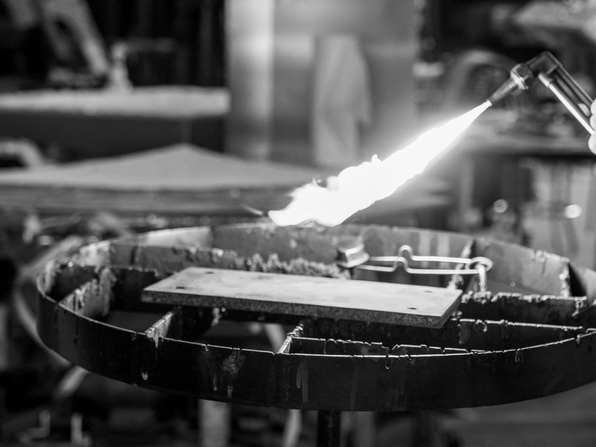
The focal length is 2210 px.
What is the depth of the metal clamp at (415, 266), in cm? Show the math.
Edges: (336, 252), (486, 275)
Real size ≈ 17.0 cm
Apparent size = √((486 − 336)² + (275 − 252)²) = 152 px
Distance from the camera = focal length × real size ÷ apparent size = 2210 × 17.0 ÷ 152 = 247.2 cm
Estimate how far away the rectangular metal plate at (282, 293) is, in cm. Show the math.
Edges: (149, 285), (453, 311)
Real size ≈ 31.2 cm
Apparent size = √((453 − 149)² + (311 − 285)²) = 305 px
Distance from the camera = focal length × real size ÷ apparent size = 2210 × 31.2 ÷ 305 = 226.1 cm
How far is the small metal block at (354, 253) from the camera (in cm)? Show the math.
Edges: (336, 255), (369, 255)
Real size ≈ 3.7 cm
Apparent size = 369 − 336 = 33 px
Distance from the camera = focal length × real size ÷ apparent size = 2210 × 3.7 ÷ 33 = 247.8 cm
